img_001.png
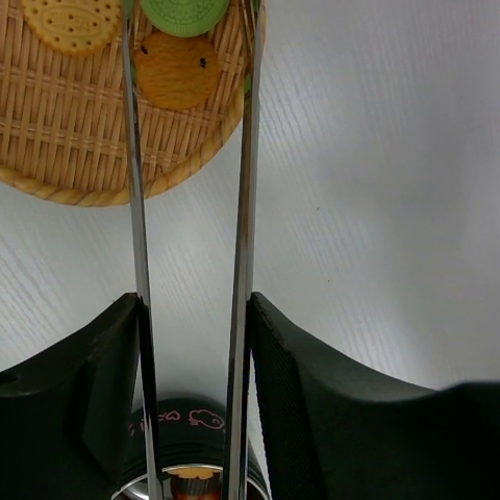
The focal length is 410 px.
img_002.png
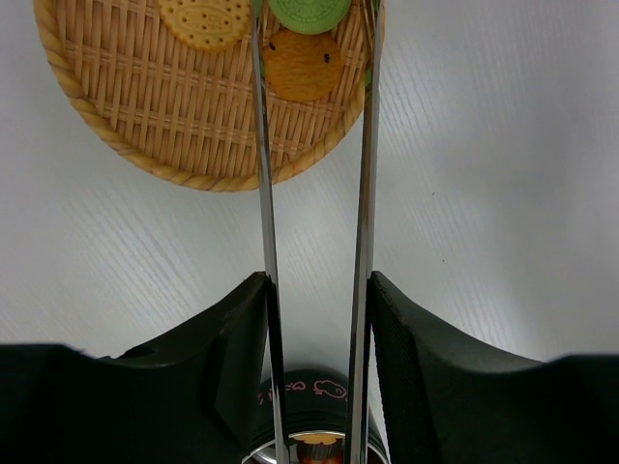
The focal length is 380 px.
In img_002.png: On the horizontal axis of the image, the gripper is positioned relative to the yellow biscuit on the right.
